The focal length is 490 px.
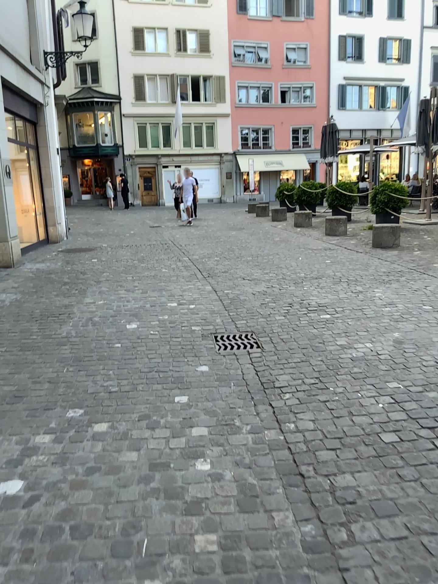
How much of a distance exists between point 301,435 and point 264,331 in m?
1.84

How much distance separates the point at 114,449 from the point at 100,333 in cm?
203

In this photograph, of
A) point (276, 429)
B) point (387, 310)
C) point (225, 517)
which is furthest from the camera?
point (387, 310)

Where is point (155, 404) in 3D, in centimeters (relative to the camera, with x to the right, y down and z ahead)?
(-38, 72, 295)

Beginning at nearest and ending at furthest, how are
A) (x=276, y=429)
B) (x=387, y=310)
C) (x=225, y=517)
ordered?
(x=225, y=517)
(x=276, y=429)
(x=387, y=310)

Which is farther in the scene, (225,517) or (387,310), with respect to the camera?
(387,310)

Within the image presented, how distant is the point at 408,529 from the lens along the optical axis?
5.96ft

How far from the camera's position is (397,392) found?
9.69 ft

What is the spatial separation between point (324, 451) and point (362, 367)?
3.81 feet

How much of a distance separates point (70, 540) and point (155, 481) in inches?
18.1

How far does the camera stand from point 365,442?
2416 millimetres

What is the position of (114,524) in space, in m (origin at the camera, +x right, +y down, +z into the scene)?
(-0.40, 0.92, 1.87)

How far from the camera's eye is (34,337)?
425 cm

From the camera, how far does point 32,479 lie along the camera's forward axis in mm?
2205

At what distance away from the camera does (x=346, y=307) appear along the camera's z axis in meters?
4.86

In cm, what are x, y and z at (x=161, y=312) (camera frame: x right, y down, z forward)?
(-58, 28, 497)

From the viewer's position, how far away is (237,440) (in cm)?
250

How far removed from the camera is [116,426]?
105 inches

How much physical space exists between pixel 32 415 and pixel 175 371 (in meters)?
1.01

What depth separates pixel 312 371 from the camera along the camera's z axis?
132 inches

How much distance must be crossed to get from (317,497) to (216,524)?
1.48ft
